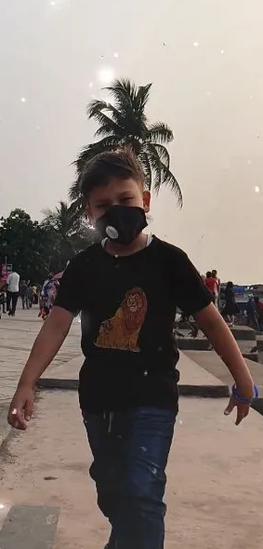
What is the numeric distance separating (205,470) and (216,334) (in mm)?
1843

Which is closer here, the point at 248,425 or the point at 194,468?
the point at 194,468

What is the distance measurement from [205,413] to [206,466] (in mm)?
1568

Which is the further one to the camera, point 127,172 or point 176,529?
point 176,529

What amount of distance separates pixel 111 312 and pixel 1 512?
4.60 ft

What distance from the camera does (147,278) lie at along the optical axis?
2.01 metres

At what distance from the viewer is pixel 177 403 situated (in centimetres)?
207

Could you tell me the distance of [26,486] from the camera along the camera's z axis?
331cm

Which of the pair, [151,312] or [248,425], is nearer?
[151,312]

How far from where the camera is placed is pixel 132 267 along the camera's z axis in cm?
202

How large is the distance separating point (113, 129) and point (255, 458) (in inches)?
863

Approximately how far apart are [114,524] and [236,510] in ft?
3.60

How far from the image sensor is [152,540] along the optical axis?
1.93m

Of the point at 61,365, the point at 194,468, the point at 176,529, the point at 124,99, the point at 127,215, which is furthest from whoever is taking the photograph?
the point at 124,99

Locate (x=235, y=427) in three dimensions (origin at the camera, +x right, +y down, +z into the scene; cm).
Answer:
(74, 109, 480)

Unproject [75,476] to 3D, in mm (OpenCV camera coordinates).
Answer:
(-291, 1053, 3469)

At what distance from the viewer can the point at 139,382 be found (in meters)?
1.98

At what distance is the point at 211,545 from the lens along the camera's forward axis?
2641mm

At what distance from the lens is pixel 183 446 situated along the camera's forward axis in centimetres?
419

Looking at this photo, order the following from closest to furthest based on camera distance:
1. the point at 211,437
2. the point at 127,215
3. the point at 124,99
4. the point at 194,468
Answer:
the point at 127,215
the point at 194,468
the point at 211,437
the point at 124,99

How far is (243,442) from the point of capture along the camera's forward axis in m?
4.34

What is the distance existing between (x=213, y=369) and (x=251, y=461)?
4.47 m

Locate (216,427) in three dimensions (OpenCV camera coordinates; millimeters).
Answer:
(604, 1093, 4790)
